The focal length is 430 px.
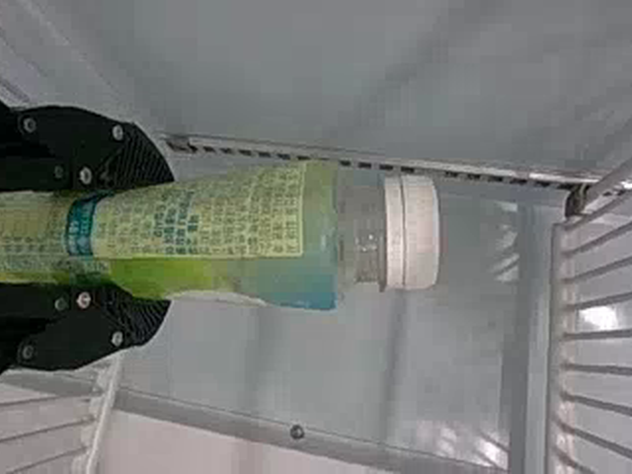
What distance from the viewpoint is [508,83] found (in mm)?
193

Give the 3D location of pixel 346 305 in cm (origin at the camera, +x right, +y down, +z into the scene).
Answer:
(2.1, 4.8, 30.5)

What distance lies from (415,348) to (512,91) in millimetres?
175

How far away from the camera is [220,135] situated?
292 millimetres

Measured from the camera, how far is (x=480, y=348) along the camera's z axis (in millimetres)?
291

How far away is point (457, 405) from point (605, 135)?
0.184 metres

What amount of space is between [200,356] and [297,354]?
7.0cm

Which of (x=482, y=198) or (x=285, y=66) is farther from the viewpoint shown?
(x=482, y=198)

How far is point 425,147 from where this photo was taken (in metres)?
0.261

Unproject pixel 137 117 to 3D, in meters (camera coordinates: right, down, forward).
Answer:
(-0.118, -0.079, 0.279)

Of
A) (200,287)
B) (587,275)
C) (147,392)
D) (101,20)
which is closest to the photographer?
(200,287)

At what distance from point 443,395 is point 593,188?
0.522ft

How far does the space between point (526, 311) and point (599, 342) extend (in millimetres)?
44

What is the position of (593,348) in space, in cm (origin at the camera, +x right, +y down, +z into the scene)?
(17.3, 7.0, 27.1)

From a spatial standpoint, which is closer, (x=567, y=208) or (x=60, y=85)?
(x=60, y=85)

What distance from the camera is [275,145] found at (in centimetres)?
29.2

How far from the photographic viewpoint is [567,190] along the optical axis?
0.274m

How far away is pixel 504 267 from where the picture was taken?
0.299 meters

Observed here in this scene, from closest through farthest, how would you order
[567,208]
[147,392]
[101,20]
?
[101,20], [567,208], [147,392]

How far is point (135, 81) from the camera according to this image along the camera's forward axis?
24.1cm

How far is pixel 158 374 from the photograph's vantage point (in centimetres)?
30.6

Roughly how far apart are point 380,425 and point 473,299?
0.106m

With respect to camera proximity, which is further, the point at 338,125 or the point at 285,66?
the point at 338,125
